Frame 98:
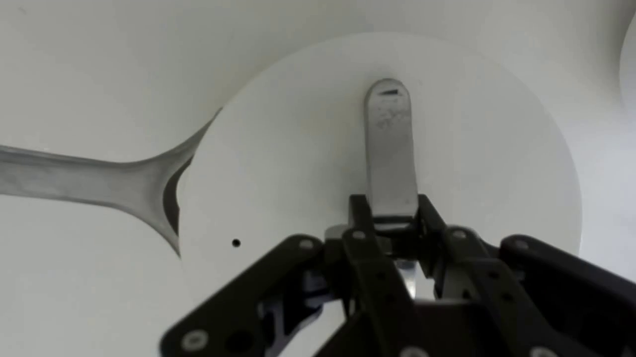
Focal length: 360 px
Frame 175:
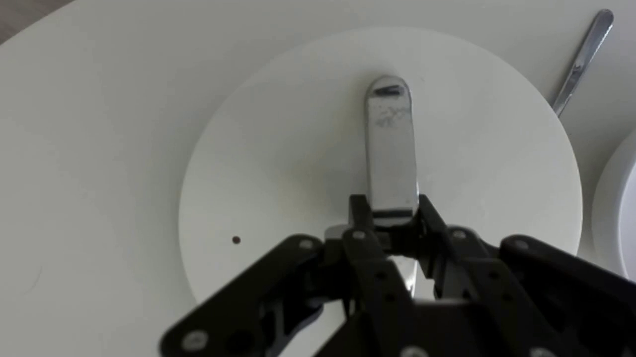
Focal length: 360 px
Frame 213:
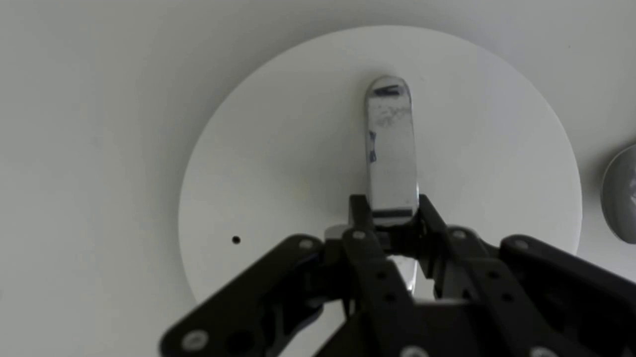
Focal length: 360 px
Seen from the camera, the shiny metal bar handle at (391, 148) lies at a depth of seventeen centimetres.
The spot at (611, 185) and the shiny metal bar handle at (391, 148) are thirteen centimetres apart.
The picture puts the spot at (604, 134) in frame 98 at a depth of thirty centimetres.
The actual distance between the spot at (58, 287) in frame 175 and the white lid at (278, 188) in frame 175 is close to twenty-two centimetres.
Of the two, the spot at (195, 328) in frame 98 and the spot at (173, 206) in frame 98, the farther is the spot at (173, 206) in frame 98.
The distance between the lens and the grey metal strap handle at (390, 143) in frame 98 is sixteen centimetres.
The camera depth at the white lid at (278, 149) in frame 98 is eighteen centimetres.
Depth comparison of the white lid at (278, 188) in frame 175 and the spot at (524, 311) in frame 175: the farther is the white lid at (278, 188) in frame 175.
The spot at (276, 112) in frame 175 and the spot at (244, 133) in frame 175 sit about two centimetres from each other.
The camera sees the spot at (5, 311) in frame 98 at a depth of thirty-three centimetres.
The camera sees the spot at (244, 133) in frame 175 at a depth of eighteen centimetres.
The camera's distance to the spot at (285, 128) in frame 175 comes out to eighteen centimetres.
